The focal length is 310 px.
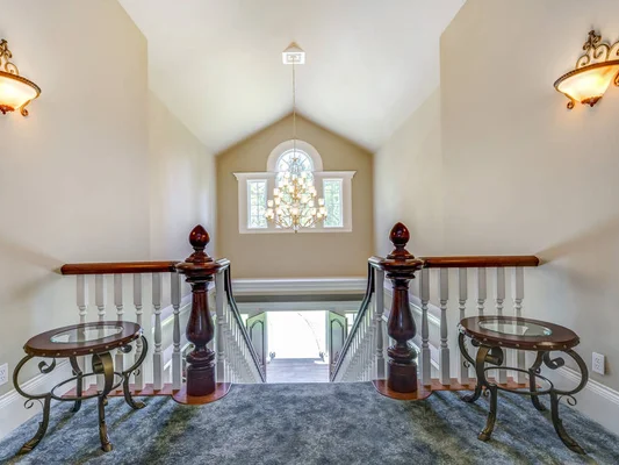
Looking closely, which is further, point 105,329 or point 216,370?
point 216,370

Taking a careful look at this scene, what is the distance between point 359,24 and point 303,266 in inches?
183

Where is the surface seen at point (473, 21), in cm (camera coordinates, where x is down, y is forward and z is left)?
(-186, 284, -144)

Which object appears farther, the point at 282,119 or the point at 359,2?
the point at 282,119

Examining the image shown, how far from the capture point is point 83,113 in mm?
2273

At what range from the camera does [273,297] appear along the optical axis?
6482 mm

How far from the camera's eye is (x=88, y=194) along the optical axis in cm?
233

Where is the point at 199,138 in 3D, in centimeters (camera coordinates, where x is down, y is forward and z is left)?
(-164, 545, 195)

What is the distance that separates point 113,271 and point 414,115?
413cm

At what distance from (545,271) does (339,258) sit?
16.0ft

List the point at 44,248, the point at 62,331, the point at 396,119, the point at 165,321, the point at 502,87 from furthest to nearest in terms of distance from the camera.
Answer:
the point at 396,119 → the point at 165,321 → the point at 502,87 → the point at 44,248 → the point at 62,331

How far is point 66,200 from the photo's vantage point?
211 cm

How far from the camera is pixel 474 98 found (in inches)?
112

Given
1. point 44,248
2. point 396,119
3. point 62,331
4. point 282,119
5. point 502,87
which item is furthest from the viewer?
point 282,119

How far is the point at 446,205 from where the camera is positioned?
3.45 metres

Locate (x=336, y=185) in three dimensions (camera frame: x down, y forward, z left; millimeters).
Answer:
(-1042, 6994, -579)

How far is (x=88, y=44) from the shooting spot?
2.36m

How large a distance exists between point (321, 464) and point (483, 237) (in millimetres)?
2215

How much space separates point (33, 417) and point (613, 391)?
3.24 meters

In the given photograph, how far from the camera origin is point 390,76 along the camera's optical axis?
155 inches

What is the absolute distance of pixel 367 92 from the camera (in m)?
4.52

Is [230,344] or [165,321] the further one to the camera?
[165,321]

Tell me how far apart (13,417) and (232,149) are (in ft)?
19.4
